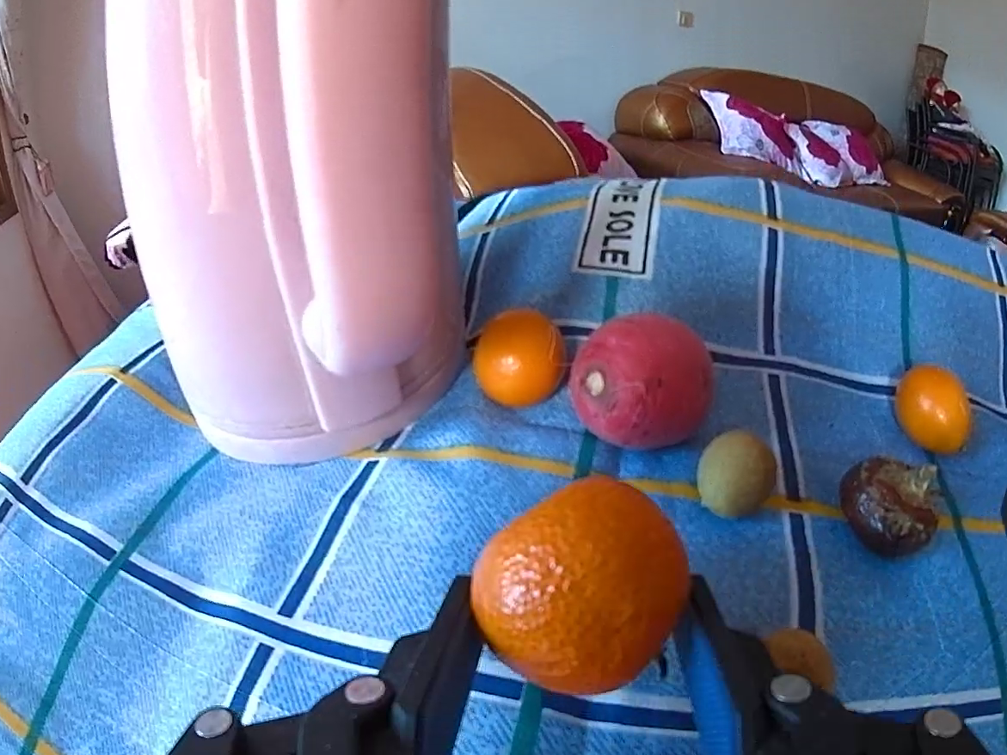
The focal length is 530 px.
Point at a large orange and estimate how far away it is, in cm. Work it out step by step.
Pixel: (518, 356)
Edge pixels: (519, 309), (519, 406)
Size in pixels = 406 - 309 = 97 px
Physical size ≈ 3.8 cm
Depth = focal length · physical size / size in pixels = 530 · 3.8 / 97 = 20.8 cm
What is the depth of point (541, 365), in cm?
19.3
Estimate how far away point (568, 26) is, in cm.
176.5
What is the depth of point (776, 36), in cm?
213.7
